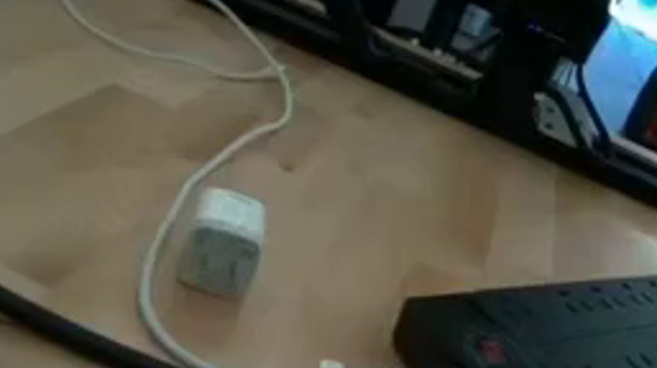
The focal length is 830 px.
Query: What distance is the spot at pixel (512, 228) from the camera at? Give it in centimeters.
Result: 54.6cm
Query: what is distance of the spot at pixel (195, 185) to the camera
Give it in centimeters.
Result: 44.9cm
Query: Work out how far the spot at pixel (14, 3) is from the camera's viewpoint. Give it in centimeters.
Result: 59.0cm
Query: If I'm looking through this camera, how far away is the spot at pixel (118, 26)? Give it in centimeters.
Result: 61.8cm
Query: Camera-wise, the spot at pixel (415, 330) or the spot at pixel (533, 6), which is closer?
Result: The spot at pixel (415, 330)
